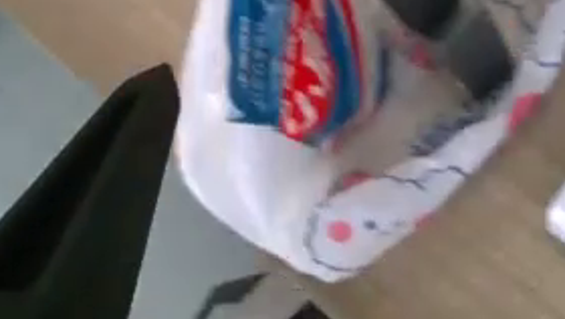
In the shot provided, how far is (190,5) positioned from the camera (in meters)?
0.494

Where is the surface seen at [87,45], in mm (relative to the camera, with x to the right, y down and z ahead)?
(-145, -87, 523)

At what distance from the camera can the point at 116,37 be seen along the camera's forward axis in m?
0.514

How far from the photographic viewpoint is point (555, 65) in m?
0.374

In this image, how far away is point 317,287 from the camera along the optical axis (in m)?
0.410

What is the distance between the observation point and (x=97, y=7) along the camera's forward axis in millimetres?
528

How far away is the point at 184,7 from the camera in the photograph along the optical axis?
49.5 cm

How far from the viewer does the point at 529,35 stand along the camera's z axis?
1.296 feet

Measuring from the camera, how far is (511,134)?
37.9 centimetres

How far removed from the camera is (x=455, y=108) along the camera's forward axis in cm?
40.9
